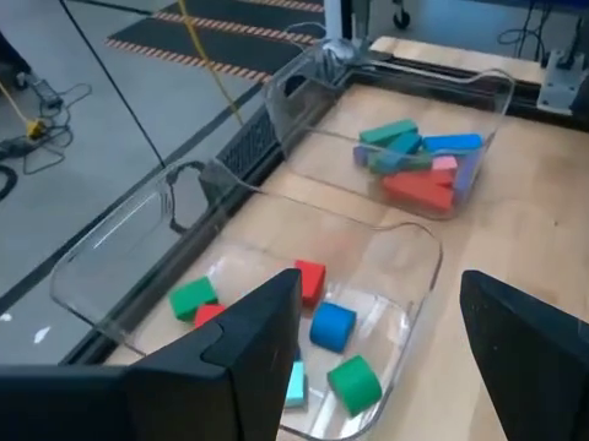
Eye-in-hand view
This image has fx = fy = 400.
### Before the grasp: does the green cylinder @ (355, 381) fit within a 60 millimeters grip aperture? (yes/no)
yes

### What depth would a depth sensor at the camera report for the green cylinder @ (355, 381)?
299 millimeters

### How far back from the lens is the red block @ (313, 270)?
369 millimeters

